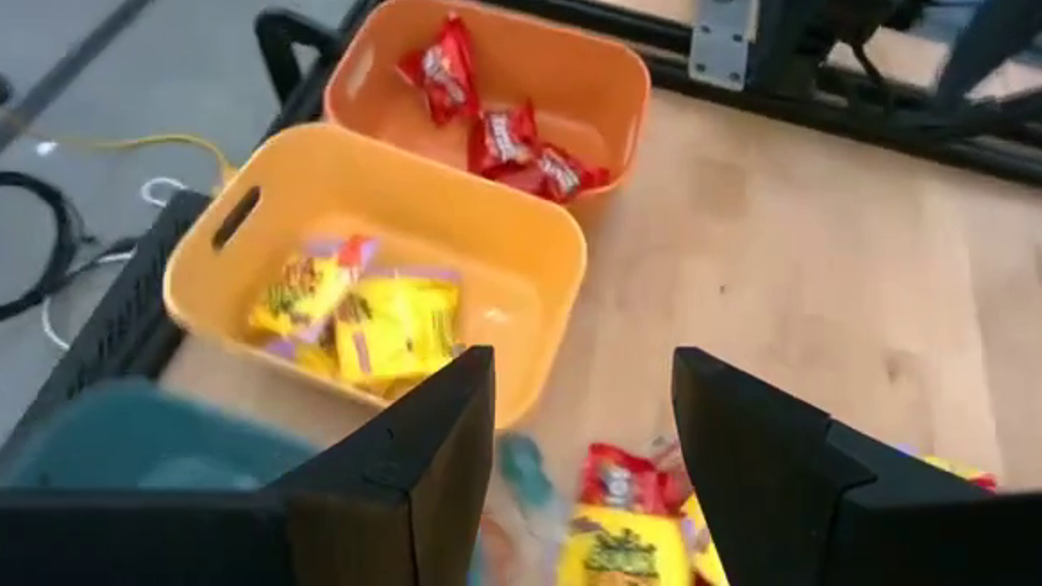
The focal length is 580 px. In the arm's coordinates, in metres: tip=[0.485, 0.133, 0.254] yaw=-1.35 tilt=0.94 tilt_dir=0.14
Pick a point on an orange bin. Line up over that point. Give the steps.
Orange bin: pixel (501, 131)
Where the gripper would land: (512, 555)
Gap right in the image ~ -0.019 m
Gap up in the image ~ 0.291 m
Image right, in the arm's axes = (cos(yaw), sin(yaw)) = (cos(-1.35), sin(-1.35)) = (0.219, -0.976)
Image up, in the arm's axes = (-sin(yaw), cos(yaw)) = (0.976, 0.219)
Move = gap right * image right + gap up * image up = -0.019 * (0.219, -0.976) + 0.291 * (0.976, 0.219) = (0.280, 0.082) m
Goal = tip + move = (0.485, 0.133) + (0.280, 0.082) = (0.765, 0.215) m
Length of the move = sqrt(0.280**2 + 0.082**2) = 0.292 m
Already lined up (within 0.02 m)? 0.292 >= 0.02, so no
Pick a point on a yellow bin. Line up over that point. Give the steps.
Yellow bin: pixel (369, 308)
Where the gripper would land: (512, 555)
Gap right in the image ~ -0.093 m
Gap up in the image ~ 0.132 m
Image right, in the arm's axes = (cos(yaw), sin(yaw)) = (cos(-1.35), sin(-1.35)) = (0.219, -0.976)
Image up, in the arm's axes = (-sin(yaw), cos(yaw)) = (0.976, 0.219)
Move = gap right * image right + gap up * image up = -0.093 * (0.219, -0.976) + 0.132 * (0.976, 0.219) = (0.108, 0.120) m
Goal = tip + move = (0.485, 0.133) + (0.108, 0.120) = (0.593, 0.253) m
Length of the move = sqrt(0.108**2 + 0.120**2) = 0.161 m
Already lined up (within 0.02 m)? 0.161 >= 0.02, so no
